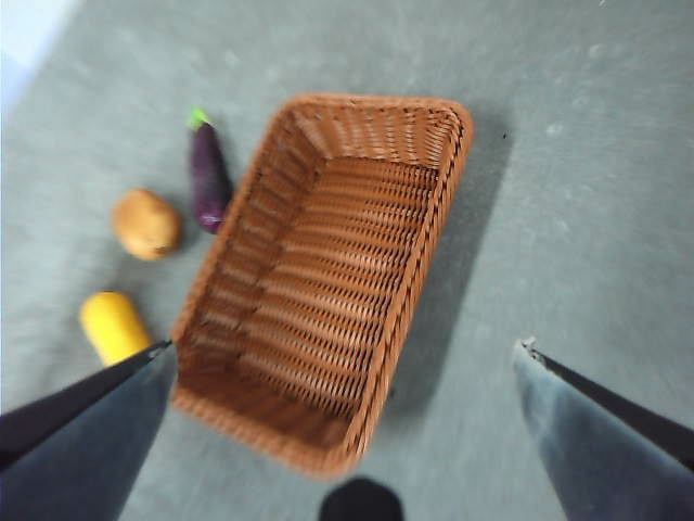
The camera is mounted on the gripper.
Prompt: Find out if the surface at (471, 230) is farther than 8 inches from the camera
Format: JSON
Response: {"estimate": true}

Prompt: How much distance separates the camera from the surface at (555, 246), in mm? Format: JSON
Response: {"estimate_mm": 375}

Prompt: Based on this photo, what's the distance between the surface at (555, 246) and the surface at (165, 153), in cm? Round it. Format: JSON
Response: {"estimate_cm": 45}

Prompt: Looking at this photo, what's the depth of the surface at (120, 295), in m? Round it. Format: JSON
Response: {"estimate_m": 0.51}

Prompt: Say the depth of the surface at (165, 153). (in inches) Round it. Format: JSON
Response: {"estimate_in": 23}

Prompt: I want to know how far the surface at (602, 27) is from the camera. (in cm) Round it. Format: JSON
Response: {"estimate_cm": 43}

